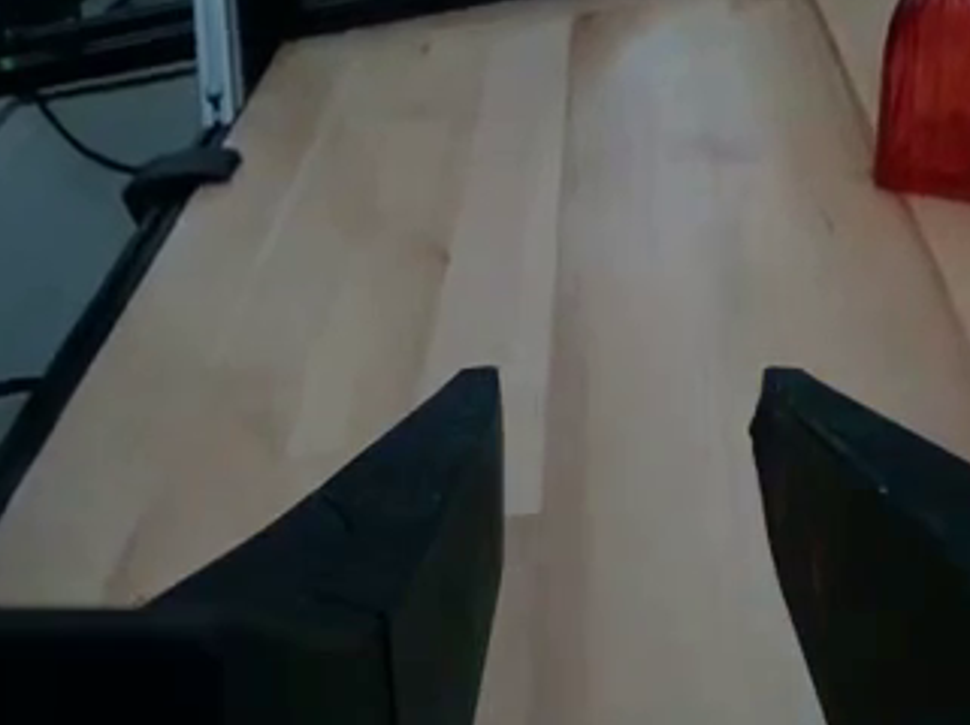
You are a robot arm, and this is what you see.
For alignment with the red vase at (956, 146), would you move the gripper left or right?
right
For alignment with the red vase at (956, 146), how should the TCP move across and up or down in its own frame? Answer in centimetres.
13.9 right / 3.8 down
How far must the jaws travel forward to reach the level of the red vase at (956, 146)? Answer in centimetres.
25.3
